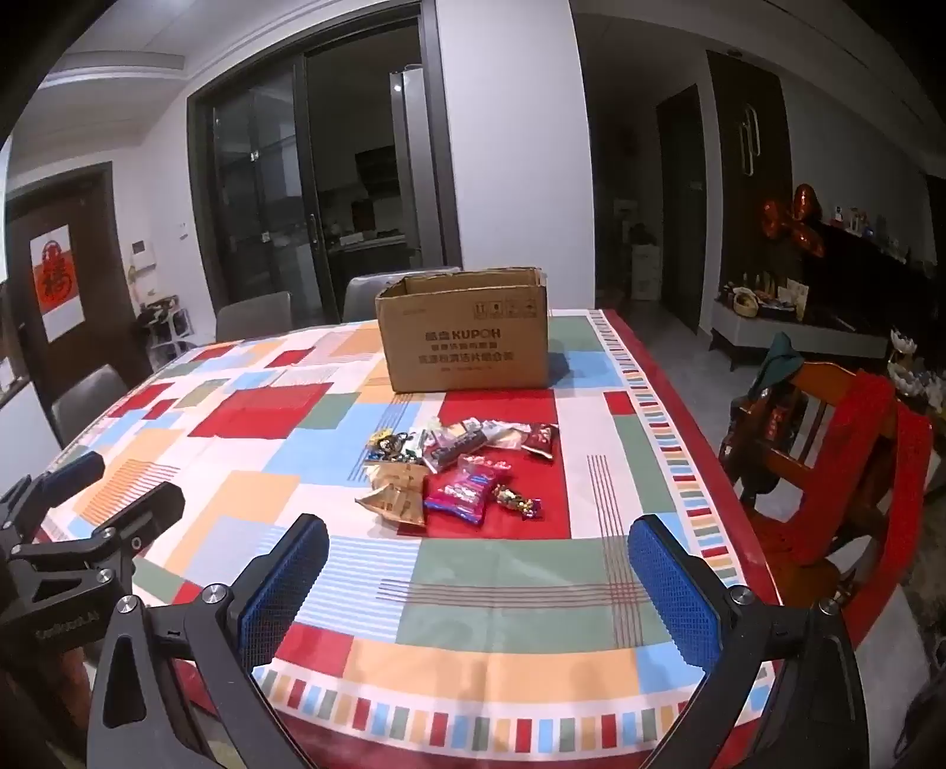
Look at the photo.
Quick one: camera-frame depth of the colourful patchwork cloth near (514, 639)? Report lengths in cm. 22.2 cm, roughly.
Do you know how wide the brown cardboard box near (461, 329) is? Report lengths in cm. 23.0 cm or so.
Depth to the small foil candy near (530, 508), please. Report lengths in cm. Somewhere near 31.6 cm.
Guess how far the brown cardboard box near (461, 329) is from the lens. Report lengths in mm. 482 mm, roughly.
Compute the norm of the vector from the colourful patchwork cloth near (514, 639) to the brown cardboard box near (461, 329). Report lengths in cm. It's about 37.8 cm.
